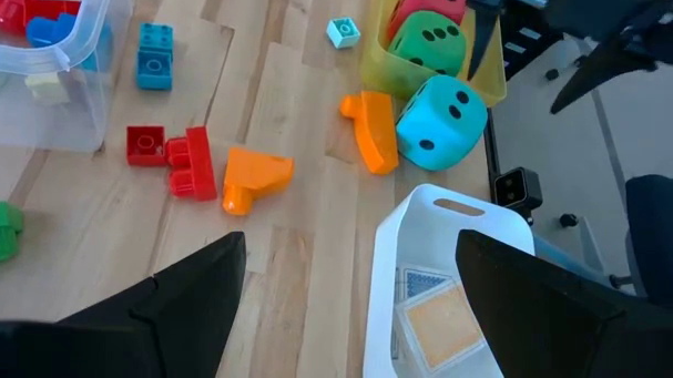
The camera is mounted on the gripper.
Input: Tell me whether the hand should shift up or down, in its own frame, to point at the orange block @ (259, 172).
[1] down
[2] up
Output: 1
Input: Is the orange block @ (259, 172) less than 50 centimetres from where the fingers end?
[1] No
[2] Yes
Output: 2
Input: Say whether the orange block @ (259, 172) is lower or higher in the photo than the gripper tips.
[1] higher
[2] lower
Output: 1
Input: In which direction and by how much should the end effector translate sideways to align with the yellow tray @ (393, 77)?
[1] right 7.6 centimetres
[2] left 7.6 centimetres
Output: 1
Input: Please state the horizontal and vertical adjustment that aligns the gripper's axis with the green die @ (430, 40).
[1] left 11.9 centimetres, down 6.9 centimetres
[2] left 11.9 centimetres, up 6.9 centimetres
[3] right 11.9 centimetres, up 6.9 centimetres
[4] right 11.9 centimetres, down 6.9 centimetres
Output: 3
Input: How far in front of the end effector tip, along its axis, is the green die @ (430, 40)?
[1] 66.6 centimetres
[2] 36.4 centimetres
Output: 2
